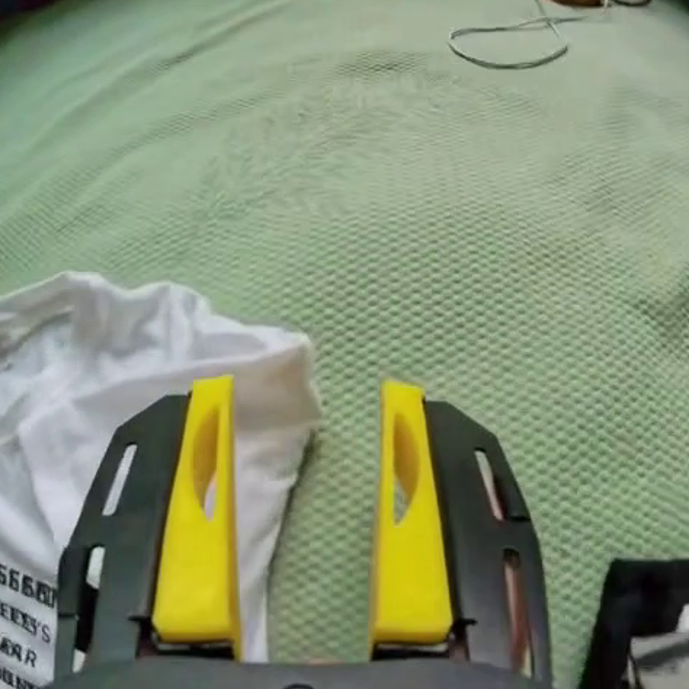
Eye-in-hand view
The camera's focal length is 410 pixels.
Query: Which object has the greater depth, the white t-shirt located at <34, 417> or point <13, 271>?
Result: point <13, 271>
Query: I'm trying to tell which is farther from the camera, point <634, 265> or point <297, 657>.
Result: point <634, 265>
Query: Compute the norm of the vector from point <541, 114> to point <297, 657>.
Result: 50.4 cm
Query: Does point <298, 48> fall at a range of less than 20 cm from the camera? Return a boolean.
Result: false
